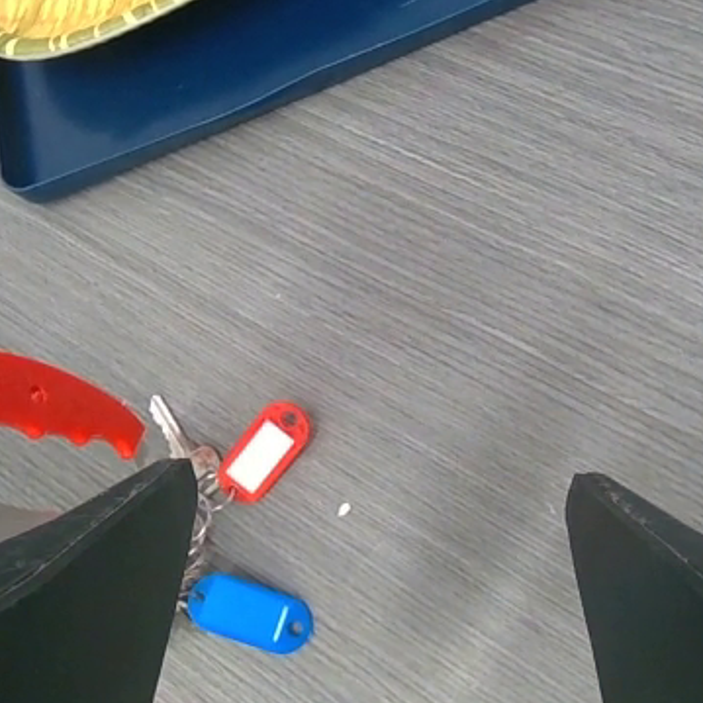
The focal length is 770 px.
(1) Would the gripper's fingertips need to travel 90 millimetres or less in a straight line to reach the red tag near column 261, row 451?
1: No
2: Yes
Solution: 1
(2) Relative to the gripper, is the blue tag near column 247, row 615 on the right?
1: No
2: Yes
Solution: 1
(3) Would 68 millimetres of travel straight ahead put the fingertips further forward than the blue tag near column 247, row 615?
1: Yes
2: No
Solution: 1
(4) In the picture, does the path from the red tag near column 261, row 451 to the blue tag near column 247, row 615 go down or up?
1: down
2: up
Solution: 1
